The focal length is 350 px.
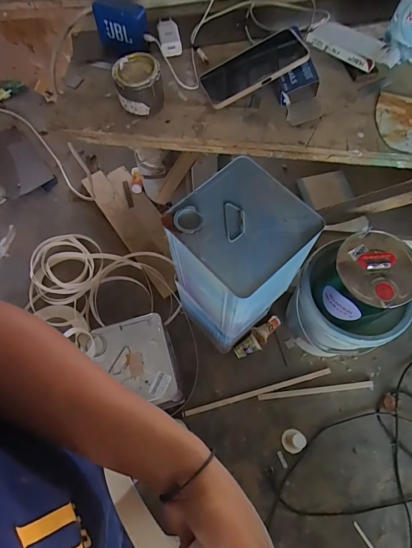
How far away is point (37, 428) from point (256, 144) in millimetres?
482

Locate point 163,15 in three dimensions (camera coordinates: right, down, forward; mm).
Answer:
(-83, -513, 693)

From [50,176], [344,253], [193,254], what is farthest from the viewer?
[50,176]

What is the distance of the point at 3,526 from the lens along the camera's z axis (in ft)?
0.717

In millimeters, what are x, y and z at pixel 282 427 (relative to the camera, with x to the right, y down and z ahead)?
(257, 515, 1172)

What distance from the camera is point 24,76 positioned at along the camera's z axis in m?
0.901

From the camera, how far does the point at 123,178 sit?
5.075 ft

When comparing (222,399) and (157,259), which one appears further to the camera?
(157,259)

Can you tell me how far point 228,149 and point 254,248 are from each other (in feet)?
0.615

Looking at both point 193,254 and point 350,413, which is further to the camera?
point 350,413

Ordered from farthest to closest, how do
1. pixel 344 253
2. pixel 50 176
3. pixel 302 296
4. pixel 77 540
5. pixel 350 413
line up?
pixel 50 176
pixel 350 413
pixel 302 296
pixel 344 253
pixel 77 540

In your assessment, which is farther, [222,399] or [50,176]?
[50,176]

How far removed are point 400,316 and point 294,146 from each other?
2.101 feet

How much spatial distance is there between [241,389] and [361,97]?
3.119ft

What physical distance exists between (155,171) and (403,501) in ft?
4.533

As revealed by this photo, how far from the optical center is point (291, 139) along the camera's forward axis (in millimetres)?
549

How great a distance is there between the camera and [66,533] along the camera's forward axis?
0.791ft

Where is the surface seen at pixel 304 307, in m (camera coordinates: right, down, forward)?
(0.283, 0.097, 1.005)

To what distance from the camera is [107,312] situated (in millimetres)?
1374

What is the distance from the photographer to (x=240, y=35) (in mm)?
651

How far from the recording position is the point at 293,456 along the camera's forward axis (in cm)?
114.0

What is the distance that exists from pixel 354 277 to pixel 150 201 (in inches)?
37.34

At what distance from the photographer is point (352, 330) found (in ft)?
3.100
